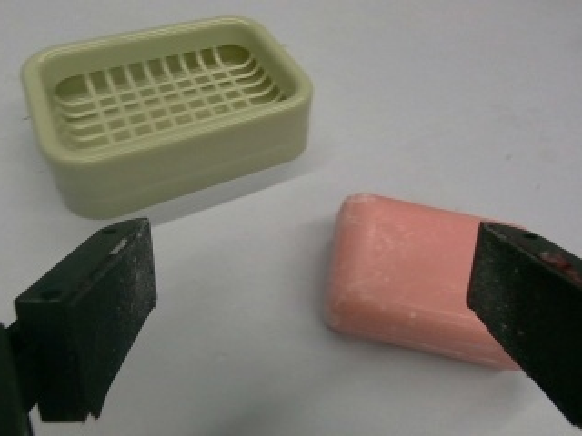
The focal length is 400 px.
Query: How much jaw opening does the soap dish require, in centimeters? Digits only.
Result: 12.0
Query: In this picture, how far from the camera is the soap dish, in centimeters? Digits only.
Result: 19.1
